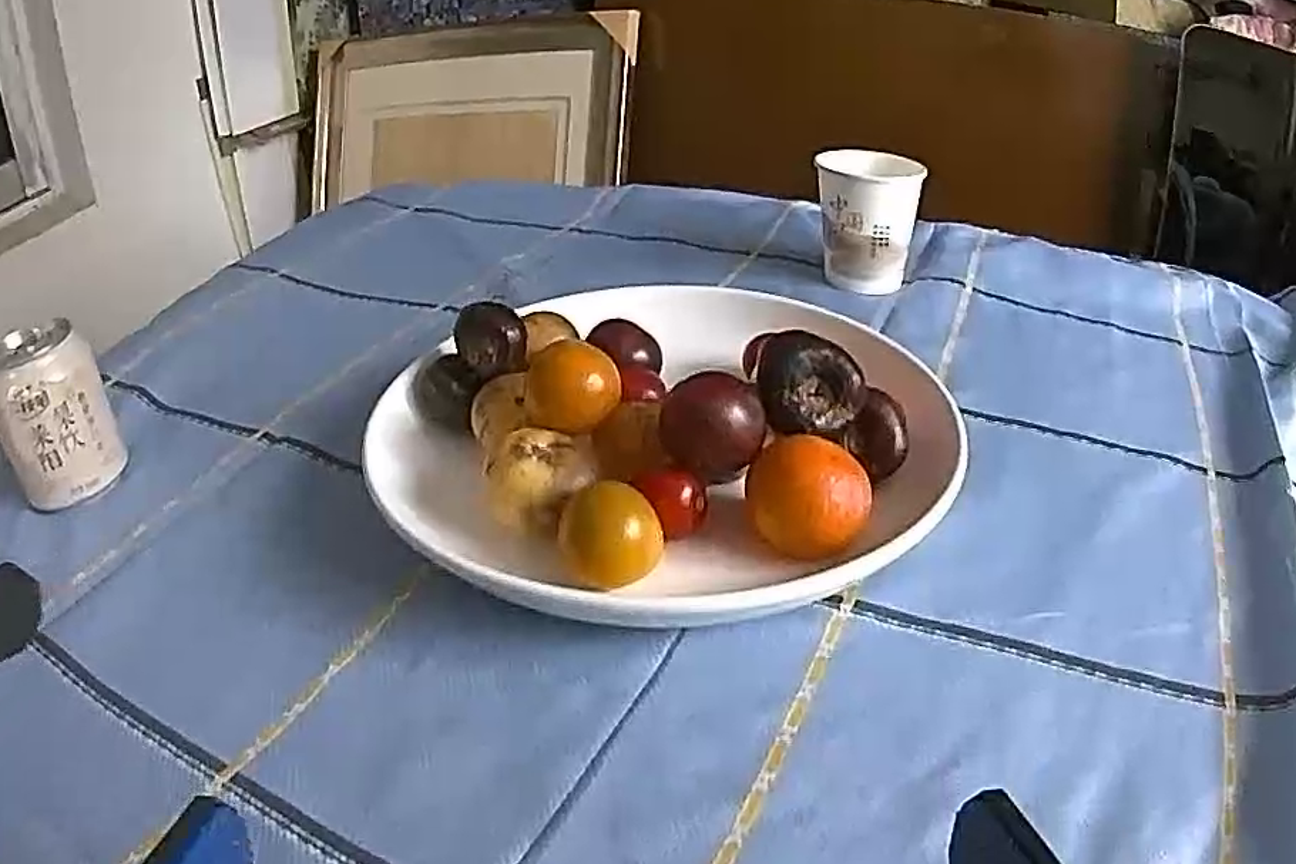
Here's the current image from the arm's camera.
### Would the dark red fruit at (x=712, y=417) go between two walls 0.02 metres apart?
Nope

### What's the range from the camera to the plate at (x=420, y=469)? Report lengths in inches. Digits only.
15.0

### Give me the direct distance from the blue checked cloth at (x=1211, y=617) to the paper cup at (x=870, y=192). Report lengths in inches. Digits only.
12.9

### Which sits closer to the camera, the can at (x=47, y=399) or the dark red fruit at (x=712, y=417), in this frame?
dark red fruit

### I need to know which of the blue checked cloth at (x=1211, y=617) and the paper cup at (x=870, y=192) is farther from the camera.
paper cup

